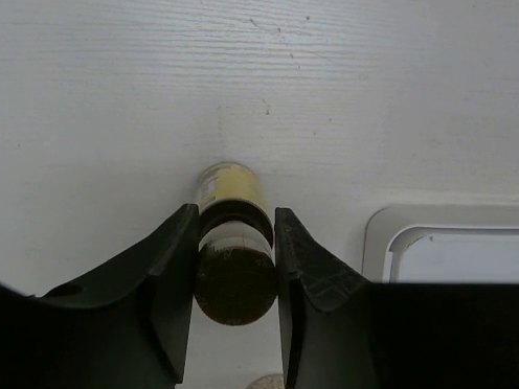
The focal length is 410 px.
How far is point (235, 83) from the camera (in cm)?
27.3
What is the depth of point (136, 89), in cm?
26.8
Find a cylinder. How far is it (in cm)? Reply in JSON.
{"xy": [237, 280], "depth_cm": 13.1}
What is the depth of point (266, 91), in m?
0.276
